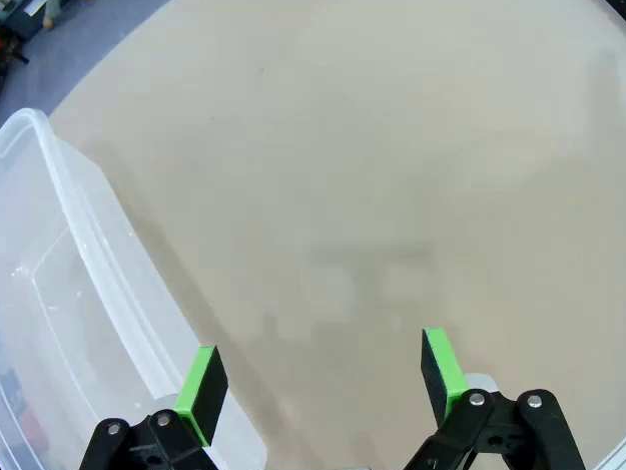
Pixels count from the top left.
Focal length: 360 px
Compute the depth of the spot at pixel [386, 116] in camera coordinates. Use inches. 10.2 inches.
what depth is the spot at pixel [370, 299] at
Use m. 0.244 metres.
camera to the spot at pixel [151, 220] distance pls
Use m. 0.280 metres.
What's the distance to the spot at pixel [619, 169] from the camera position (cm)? 22.1 centimetres.
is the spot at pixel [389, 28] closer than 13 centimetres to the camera No.
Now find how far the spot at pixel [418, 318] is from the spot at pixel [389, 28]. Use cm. 23.2 centimetres.
